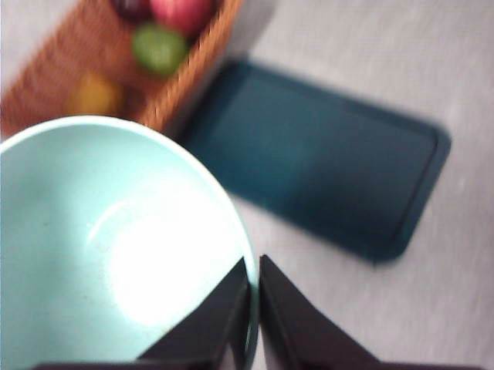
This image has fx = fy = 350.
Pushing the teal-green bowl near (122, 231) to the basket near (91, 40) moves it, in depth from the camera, farther
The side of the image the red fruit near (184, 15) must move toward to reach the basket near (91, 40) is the left.
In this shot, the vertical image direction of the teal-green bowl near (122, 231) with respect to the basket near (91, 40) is down.
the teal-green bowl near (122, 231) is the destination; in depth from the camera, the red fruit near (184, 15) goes closer
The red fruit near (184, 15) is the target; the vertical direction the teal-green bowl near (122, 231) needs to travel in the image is up.
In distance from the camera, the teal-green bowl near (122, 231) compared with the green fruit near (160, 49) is closer.
